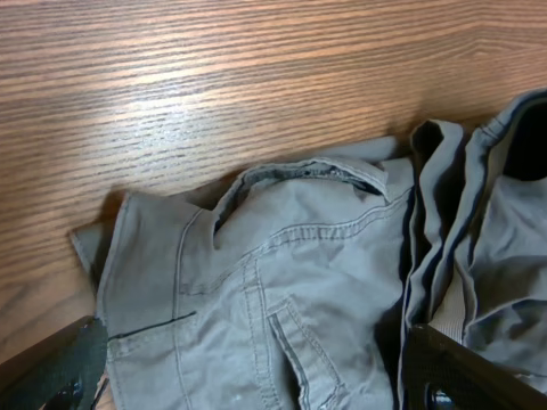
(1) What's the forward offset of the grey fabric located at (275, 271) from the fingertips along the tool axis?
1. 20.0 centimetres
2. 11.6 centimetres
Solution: 2
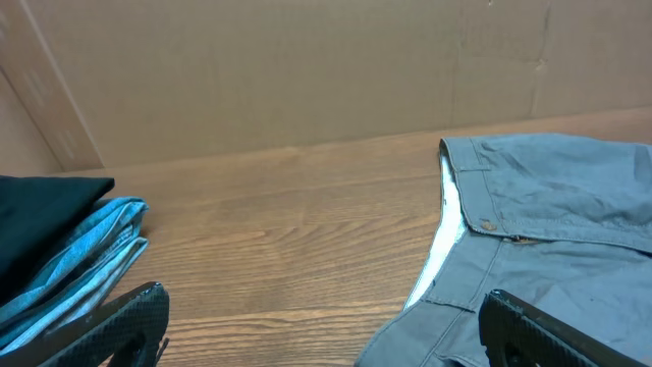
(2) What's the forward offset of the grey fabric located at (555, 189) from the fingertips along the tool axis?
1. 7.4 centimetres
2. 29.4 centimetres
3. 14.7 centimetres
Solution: 2
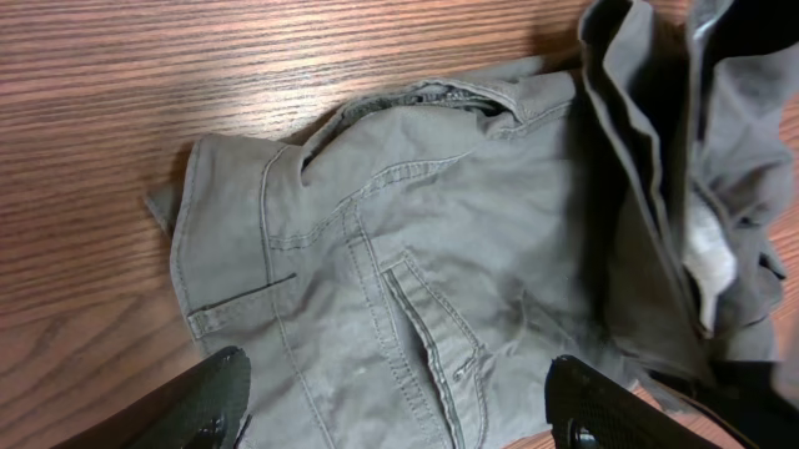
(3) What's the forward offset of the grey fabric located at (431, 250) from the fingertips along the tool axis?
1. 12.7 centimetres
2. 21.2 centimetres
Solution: 1
